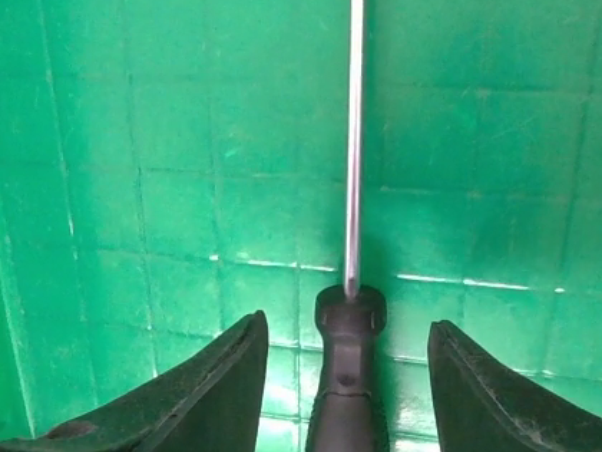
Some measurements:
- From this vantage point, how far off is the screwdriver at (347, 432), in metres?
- Roughly 0.157 m.
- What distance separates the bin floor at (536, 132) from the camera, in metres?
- Roughly 0.144 m.
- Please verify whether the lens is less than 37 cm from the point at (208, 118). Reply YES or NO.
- YES
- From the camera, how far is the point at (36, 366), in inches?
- Roughly 8.4 in.
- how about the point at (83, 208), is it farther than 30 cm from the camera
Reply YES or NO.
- NO
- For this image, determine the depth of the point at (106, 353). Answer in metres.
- Close to 0.204 m.
